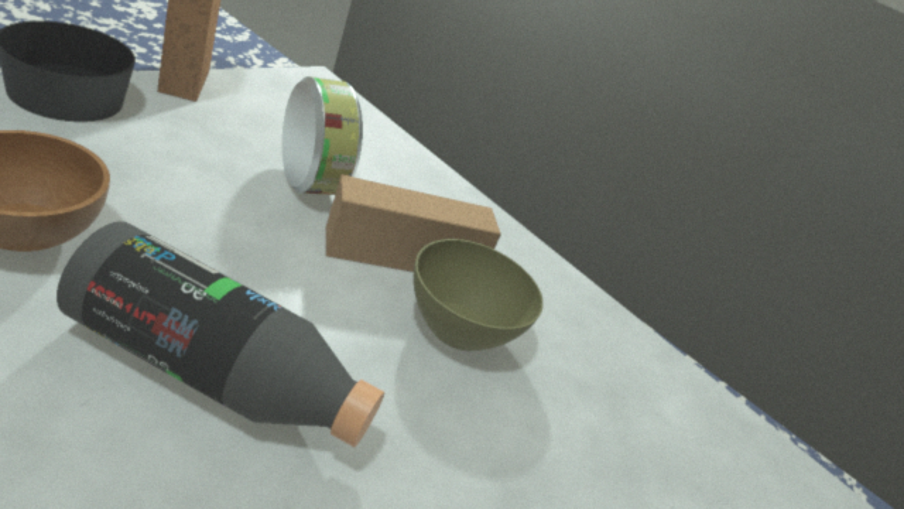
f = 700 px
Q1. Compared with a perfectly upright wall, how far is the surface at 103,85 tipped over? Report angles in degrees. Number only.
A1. 8

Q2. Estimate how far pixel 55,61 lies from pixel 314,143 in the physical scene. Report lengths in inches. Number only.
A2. 9.2

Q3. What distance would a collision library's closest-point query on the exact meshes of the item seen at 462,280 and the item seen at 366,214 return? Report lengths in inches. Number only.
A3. 0.3

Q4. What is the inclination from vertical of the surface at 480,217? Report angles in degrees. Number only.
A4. 90

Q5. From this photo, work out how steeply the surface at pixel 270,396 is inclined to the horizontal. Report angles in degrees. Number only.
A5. 75

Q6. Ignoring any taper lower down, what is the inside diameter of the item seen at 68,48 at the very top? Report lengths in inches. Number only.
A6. 3.4

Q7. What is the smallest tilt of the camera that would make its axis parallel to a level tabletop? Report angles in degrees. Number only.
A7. 32

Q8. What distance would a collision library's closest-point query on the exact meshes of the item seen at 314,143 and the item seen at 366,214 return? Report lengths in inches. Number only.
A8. 0.6

